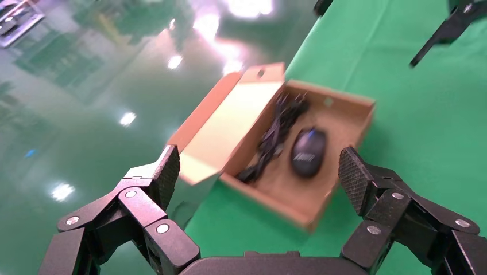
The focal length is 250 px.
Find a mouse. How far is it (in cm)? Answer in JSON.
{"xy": [308, 149], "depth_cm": 42.7}
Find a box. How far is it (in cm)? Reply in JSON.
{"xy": [217, 137], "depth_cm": 54.6}
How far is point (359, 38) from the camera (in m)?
0.581
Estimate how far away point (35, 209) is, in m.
1.817
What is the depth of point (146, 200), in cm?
10.2
